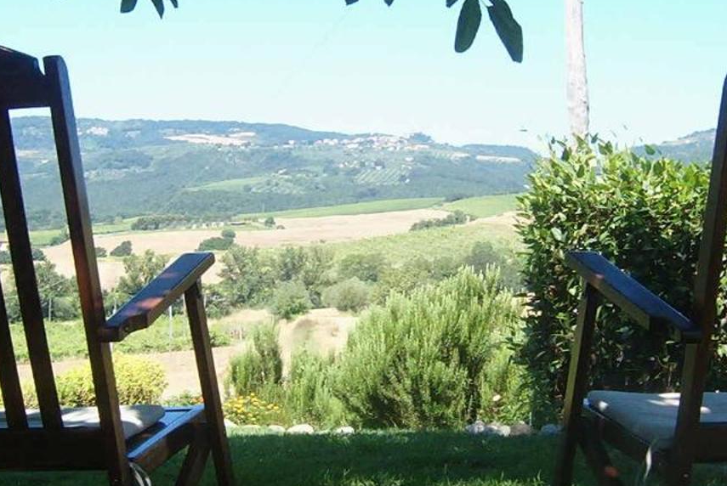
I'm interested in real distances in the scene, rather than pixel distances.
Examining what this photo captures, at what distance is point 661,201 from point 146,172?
2124 cm

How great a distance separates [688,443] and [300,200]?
83.0ft

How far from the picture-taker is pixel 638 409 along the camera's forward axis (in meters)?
2.72

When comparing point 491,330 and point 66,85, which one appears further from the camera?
point 491,330

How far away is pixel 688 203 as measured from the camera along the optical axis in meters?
5.93

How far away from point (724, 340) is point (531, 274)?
1126 millimetres

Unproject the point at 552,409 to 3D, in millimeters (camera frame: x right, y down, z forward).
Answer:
(990, 872, 6576)

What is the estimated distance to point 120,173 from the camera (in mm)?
26306

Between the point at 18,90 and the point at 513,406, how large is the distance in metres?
5.79

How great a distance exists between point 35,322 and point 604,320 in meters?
3.98

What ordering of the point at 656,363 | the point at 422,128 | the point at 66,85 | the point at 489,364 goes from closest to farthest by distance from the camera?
the point at 66,85, the point at 656,363, the point at 489,364, the point at 422,128

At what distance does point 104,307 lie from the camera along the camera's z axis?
2.37m

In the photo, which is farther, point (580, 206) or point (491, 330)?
point (491, 330)

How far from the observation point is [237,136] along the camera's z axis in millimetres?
29610

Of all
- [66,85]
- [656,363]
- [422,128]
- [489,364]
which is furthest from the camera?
[422,128]

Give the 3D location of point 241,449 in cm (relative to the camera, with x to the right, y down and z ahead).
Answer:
(-54, 91, 552)

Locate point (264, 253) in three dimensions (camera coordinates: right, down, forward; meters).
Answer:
(-1.60, 0.18, 20.41)

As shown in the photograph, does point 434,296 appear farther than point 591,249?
Yes

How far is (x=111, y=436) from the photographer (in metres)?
2.40

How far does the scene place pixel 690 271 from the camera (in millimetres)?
5971

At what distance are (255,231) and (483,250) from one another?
14.9 meters

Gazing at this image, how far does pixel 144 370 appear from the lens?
11.3 meters

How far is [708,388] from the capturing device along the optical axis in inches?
229
